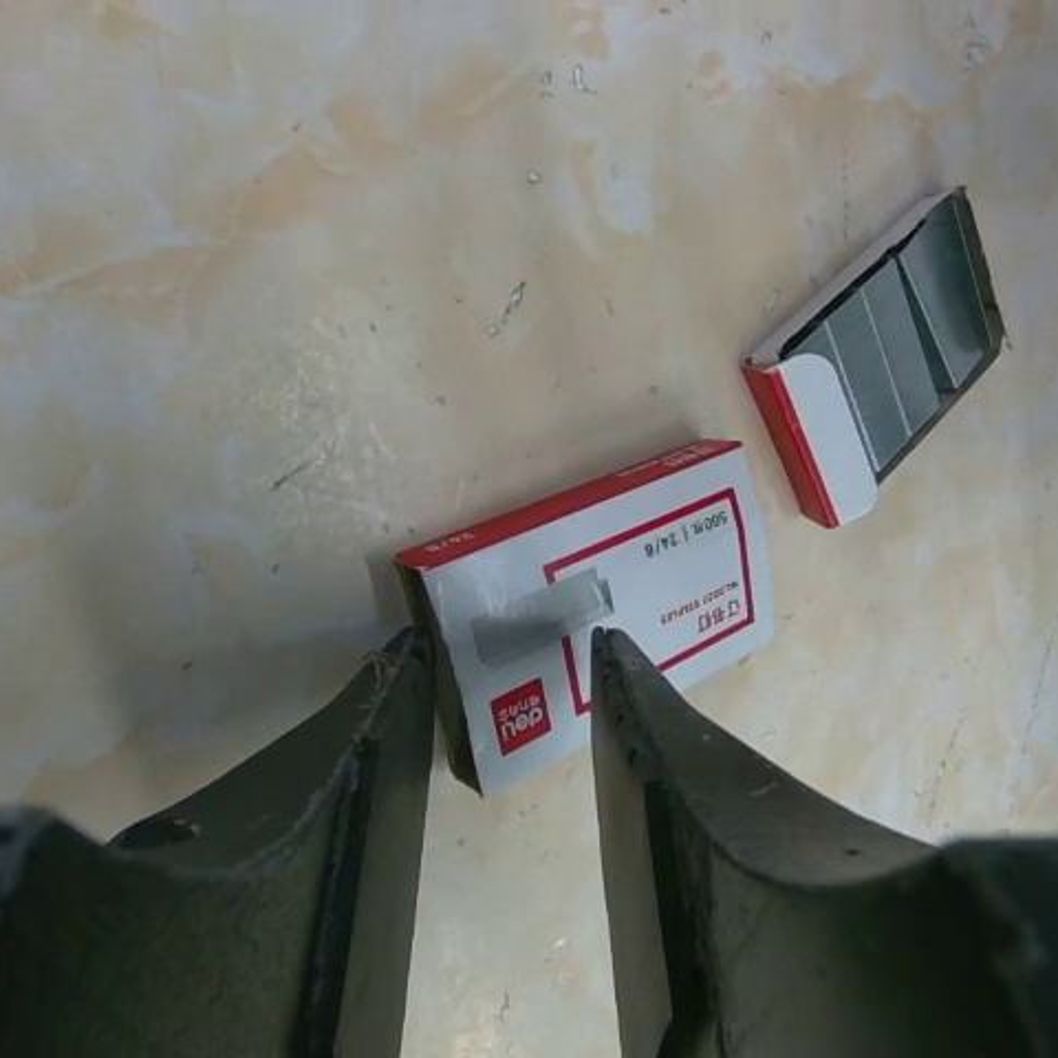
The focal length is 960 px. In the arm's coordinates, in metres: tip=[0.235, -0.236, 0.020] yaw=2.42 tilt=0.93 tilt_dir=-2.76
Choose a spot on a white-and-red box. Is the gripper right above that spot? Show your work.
White-and-red box: pixel (631, 556)
Where the gripper would land: (506, 652)
Gap right in the image ≈ 0.024 m
Gap up in the image ≈ 0.014 m
Image right, in the arm's axes = (cos(yaw), sin(yaw)) = (cos(2.42), sin(2.42)) = (-0.751, 0.661)
Image up, in the arm's axes = (-sin(yaw), cos(yaw)) = (-0.661, -0.751)
Move = gap right × image right + gap up × image up = 0.024 × (-0.751, 0.661) + 0.014 × (-0.661, -0.751) = (-0.027, 0.005) m
Target = tip + move = (0.235, -0.236) + (-0.027, 0.005) = (0.208, -0.231) m
Length of the move = √((-0.027)² + 0.005²) = 0.027 m
Lined up (within 0.02 m)? 0.027 ≥ 0.02, so no
